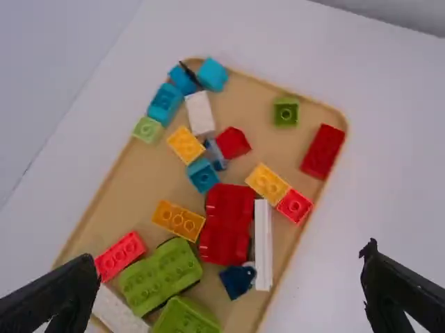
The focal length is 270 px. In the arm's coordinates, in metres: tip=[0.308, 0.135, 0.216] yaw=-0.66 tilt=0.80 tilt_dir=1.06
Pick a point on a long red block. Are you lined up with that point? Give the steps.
Long red block: pixel (322, 150)
Going straight down, the gripper lands at: (258, 265)
Offset right in the image: about 0.084 m
Offset up in the image: about 0.133 m
Image right, in the arm's axes = (cos(yaw), sin(yaw)) = (cos(-0.66), sin(-0.66)) = (0.790, -0.613)
Image up, in the arm's axes = (-sin(yaw), cos(yaw)) = (0.613, 0.790)
Move = offset right * image right + offset up * image up = 0.084 * (0.790, -0.613) + 0.133 * (0.613, 0.790) = (0.148, 0.054) m
Goal = tip + move = (0.308, 0.135) + (0.148, 0.054) = (0.456, 0.189) m
Distance to move = sqrt(0.148^2 + 0.054^2) = 0.158 m
Lined up (within 0.02 m)? 0.158 >= 0.02, so no
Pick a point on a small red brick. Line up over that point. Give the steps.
Small red brick: pixel (294, 205)
Going straight down, the gripper lands at: (258, 265)
Offset right in the image: about 0.045 m
Offset up in the image: about 0.066 m
Image right, in the arm's axes = (cos(yaw), sin(yaw)) = (cos(-0.66), sin(-0.66)) = (0.790, -0.613)
Image up, in the arm's axes = (-sin(yaw), cos(yaw)) = (0.613, 0.790)
Move = offset right * image right + offset up * image up = 0.045 * (0.790, -0.613) + 0.066 * (0.613, 0.790) = (0.076, 0.025) m
Goal = tip + move = (0.308, 0.135) + (0.076, 0.025) = (0.384, 0.160) m
Distance to move = sqrt(0.076^2 + 0.025^2) = 0.080 m
Lined up already (within 0.02 m)? 0.080 >= 0.02, so no
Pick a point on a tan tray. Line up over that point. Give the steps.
Tan tray: pixel (156, 183)
Going straight down, the gripper lands at: (258, 265)
Offset right in the image: about -0.138 m
Offset up in the image: about 0.106 m
Image right, in the arm's axes = (cos(yaw), sin(yaw)) = (cos(-0.66), sin(-0.66)) = (0.790, -0.613)
Image up, in the arm's axes = (-sin(yaw), cos(yaw)) = (0.613, 0.790)
Move = offset right * image right + offset up * image up = -0.138 * (0.790, -0.613) + 0.106 * (0.613, 0.790) = (-0.044, 0.168) m
Goal = tip + move = (0.308, 0.135) + (-0.044, 0.168) = (0.264, 0.303) m
Distance to move = sqrt((-0.044)^2 + 0.168^2) = 0.174 m
Lined up already (within 0.02 m)? 0.174 >= 0.02, so no
